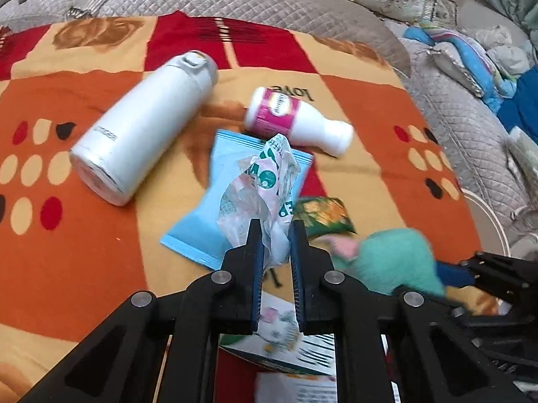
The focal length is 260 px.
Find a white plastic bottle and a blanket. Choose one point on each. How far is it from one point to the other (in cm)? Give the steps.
White plastic bottle: pixel (299, 123), depth ~ 24.9 cm
Blanket: pixel (69, 241), depth ~ 16.0 cm
Gap across the image ~ 22.3 cm
Depth gap = 24.9 - 16.0 = 8.9 cm
Distance = sqrt(gap across the image**2 + depth gap**2) = sqrt(22.3**2 + 8.9**2) = 24.0 cm
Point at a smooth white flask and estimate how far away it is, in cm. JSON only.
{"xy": [140, 127], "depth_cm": 17.9}
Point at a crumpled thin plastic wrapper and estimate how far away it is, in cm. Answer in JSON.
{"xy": [262, 186], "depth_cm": 12.4}
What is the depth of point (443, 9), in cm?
126.9
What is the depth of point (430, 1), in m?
1.132
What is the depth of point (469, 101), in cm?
82.2
